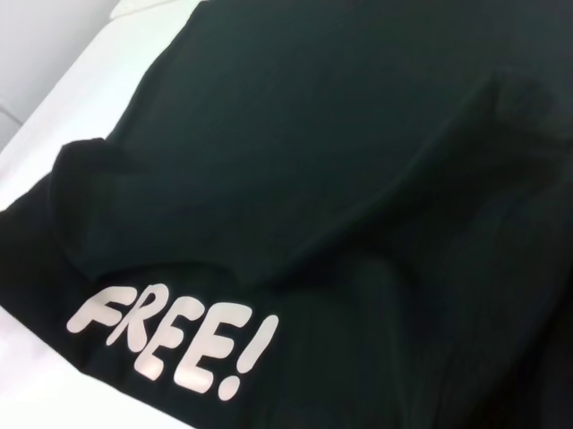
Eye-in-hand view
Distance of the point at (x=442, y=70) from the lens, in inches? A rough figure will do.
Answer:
14 inches
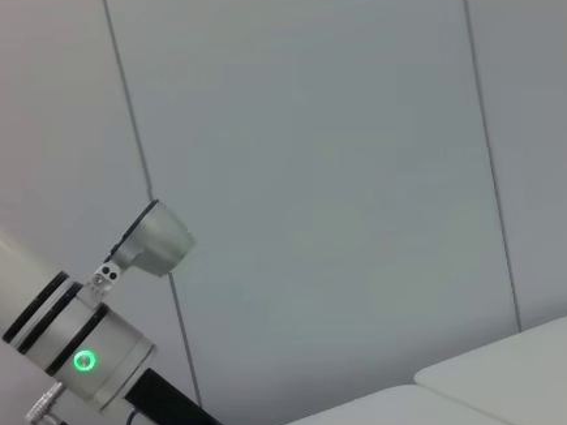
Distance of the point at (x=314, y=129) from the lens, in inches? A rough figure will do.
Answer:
33 inches
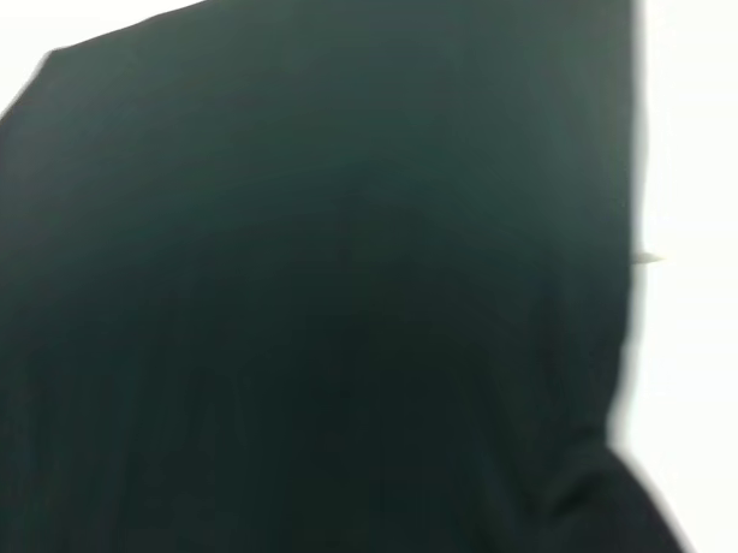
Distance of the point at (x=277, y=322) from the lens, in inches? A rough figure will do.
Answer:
14 inches
